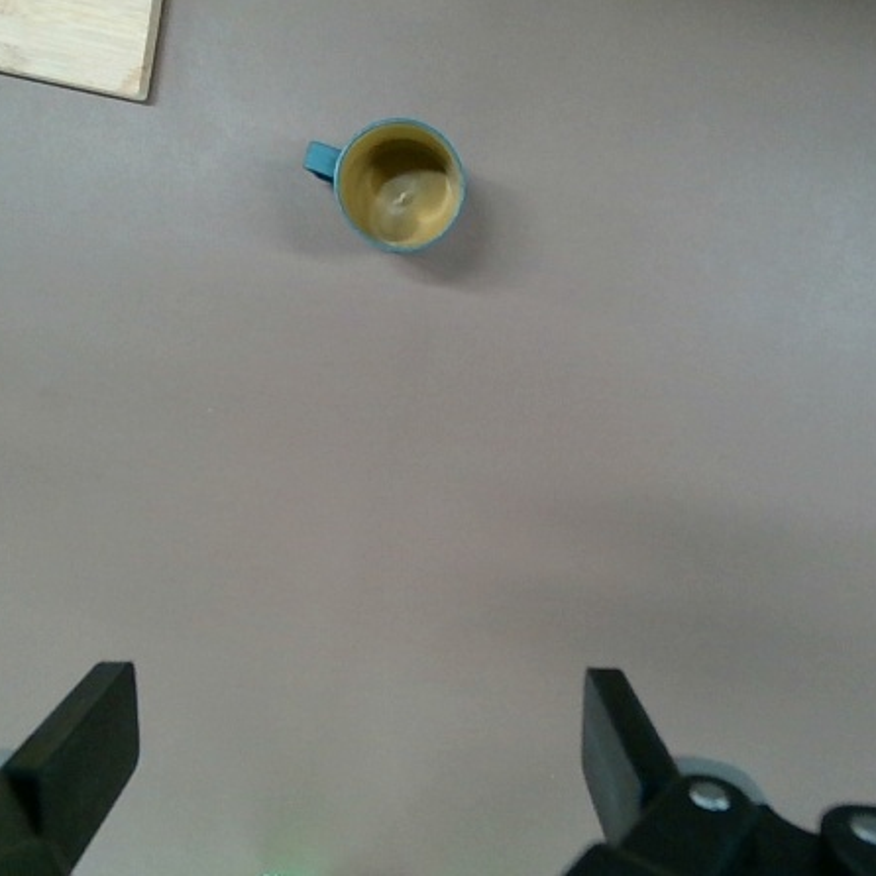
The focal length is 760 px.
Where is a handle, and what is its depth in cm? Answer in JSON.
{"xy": [323, 158], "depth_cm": 48.9}
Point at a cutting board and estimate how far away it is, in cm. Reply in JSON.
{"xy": [48, 6], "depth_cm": 54.0}
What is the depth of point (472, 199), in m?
0.563
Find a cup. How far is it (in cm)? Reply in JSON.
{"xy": [397, 179], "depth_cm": 54.6}
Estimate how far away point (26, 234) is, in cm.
57.9
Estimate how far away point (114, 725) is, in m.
0.141
